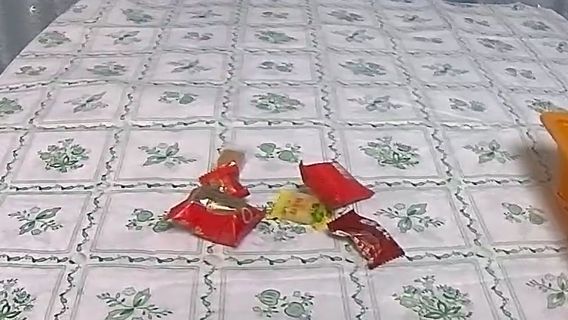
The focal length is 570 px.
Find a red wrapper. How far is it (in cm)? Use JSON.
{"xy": [334, 188], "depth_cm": 43.7}
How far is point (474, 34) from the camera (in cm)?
77.7
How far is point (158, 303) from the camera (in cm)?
36.4
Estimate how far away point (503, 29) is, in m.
0.808
